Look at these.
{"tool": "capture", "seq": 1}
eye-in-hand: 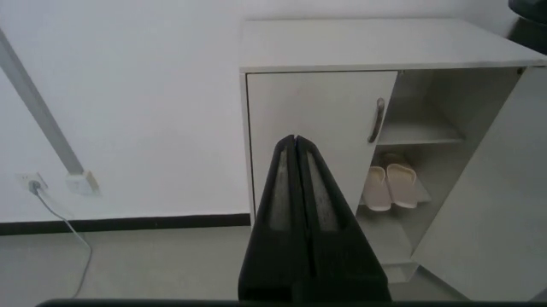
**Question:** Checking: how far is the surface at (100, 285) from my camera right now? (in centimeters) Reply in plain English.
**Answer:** Looking through the camera, the surface at (100, 285) is about 89.3 centimetres away.

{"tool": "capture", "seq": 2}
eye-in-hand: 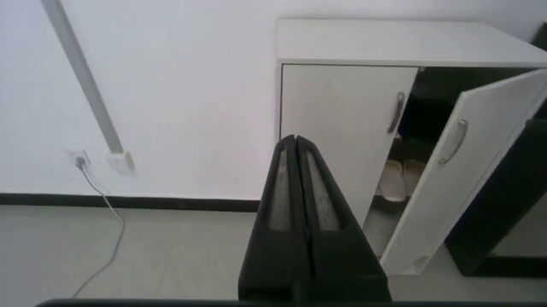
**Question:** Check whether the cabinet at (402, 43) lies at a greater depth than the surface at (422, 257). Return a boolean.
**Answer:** False

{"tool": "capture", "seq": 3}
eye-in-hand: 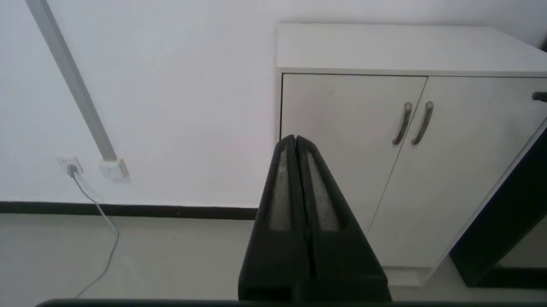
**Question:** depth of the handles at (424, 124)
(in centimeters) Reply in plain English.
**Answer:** Along the camera's viewing axis, the handles at (424, 124) are 49.1 centimetres out.

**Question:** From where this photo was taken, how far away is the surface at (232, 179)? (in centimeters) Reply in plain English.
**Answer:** From where the picture was taken, the surface at (232, 179) is about 96.8 centimetres away.

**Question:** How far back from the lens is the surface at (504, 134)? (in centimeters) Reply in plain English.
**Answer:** The surface at (504, 134) sits 51.1 centimetres from the camera.

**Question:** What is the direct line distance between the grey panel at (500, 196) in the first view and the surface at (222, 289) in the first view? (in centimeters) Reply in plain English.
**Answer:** The Euclidean distance from the grey panel at (500, 196) in the first view to the surface at (222, 289) in the first view measures 77.4 centimetres.

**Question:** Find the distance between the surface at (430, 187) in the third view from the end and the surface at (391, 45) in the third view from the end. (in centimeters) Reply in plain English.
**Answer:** As the crow flies, the surface at (430, 187) in the third view from the end to the surface at (391, 45) in the third view from the end is 42.8 centimetres.

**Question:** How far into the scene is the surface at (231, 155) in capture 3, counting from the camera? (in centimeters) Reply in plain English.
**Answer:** Along the camera's viewing axis, the surface at (231, 155) in capture 3 is 89.8 centimetres out.

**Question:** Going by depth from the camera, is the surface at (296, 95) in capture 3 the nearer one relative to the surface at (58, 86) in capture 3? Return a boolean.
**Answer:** True

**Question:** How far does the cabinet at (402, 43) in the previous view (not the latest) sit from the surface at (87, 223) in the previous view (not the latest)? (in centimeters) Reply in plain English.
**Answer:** The real-world distance between the surface at (87, 223) in the previous view (not the latest) and the cabinet at (402, 43) in the previous view (not the latest) is approximately 120.2 centimetres.

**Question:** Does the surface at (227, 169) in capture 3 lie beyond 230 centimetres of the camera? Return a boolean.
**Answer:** False

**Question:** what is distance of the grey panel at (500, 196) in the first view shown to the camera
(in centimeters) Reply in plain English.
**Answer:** The depth of the grey panel at (500, 196) in the first view shown is 56.3 centimetres.

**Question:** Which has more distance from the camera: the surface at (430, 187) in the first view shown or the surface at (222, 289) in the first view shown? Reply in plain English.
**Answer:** Of the surface at (222, 289) in the first view shown and the surface at (430, 187) in the first view shown, the more remote from the camera is the surface at (222, 289) in the first view shown.

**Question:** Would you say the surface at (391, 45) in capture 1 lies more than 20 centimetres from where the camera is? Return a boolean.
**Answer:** True

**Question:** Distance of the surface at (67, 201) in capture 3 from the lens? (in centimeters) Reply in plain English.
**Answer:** The estimated depth of the surface at (67, 201) in capture 3 from the camera is 106.3 centimetres.

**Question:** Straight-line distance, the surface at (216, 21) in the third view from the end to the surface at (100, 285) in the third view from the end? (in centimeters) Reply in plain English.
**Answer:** In the real scene, the surface at (216, 21) in the third view from the end and the surface at (100, 285) in the third view from the end are separated by 87.0 centimetres, point to point.

